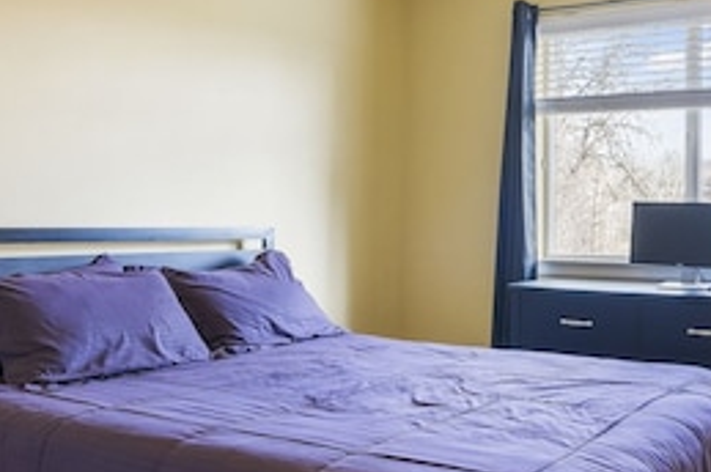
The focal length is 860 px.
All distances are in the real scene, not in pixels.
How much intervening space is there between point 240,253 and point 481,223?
137 centimetres

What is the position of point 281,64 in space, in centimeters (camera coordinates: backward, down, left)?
(-414, -81, 32)

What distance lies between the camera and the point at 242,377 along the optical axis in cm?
263

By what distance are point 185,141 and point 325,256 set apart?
3.38 feet

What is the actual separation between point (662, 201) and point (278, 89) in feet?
6.27

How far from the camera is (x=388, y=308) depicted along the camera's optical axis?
15.9ft

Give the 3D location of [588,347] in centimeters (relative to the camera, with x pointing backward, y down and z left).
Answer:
(-367, 49, -104)

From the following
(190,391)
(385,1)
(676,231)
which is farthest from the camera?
(385,1)

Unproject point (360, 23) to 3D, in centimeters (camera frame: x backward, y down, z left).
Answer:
(-458, -113, -5)

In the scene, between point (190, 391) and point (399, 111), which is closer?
point (190, 391)

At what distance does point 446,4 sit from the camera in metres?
4.71

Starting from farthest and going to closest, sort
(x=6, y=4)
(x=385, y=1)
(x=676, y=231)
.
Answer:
(x=385, y=1), (x=676, y=231), (x=6, y=4)

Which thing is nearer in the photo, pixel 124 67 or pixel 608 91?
pixel 124 67

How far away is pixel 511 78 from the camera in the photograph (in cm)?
433

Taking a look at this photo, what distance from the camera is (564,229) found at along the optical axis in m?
4.38

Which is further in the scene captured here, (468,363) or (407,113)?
(407,113)

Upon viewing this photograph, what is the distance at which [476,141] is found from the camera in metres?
4.59

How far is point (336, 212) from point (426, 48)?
110 cm

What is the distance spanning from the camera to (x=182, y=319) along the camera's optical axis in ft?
9.81

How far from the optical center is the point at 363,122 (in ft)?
15.2

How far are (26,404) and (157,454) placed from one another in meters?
0.57

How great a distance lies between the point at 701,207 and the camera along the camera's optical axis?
3.69 m

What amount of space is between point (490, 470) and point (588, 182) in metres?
2.94
